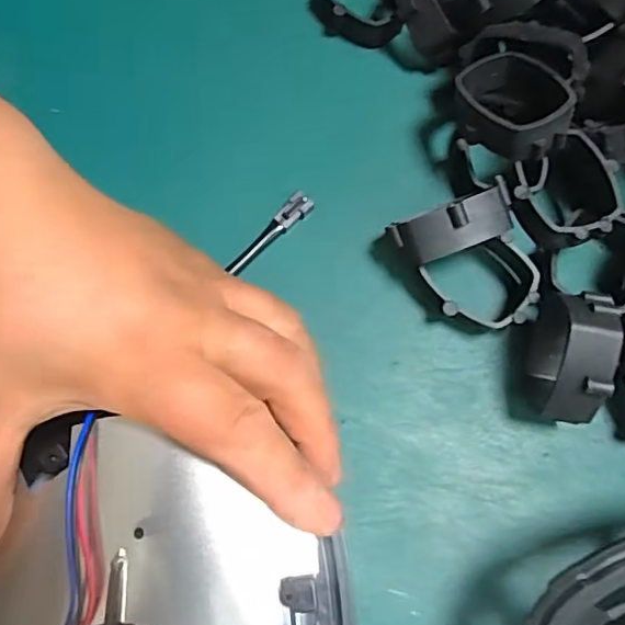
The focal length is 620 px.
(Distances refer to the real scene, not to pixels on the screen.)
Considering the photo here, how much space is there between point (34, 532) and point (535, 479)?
0.185 meters

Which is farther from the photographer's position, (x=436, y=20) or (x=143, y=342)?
(x=436, y=20)

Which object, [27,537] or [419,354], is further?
[419,354]

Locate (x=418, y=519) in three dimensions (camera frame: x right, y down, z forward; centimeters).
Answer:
(4.0, 7.8, 24.9)

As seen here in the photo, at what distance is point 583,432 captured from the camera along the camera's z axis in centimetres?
26.1

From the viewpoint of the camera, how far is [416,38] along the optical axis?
29.3cm

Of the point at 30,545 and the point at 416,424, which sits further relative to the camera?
the point at 416,424

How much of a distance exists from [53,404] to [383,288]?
0.144 metres

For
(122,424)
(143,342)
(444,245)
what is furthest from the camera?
(444,245)

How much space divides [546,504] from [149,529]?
5.93 inches

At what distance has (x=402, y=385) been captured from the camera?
0.263m

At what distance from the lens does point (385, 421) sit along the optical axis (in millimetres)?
258

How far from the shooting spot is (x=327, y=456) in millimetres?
221

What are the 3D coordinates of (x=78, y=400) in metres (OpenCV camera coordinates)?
(-0.075, 0.027, 0.196)

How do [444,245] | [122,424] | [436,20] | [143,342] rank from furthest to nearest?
1. [436,20]
2. [444,245]
3. [122,424]
4. [143,342]

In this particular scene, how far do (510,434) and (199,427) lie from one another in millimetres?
134

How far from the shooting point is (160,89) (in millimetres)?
422

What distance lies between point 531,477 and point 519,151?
0.424ft

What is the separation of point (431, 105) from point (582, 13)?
0.277 feet

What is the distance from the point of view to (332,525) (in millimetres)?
203

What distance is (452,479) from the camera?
254mm

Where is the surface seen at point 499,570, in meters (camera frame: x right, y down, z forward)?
(0.069, 0.095, 0.246)

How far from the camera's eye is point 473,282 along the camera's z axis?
0.909 feet
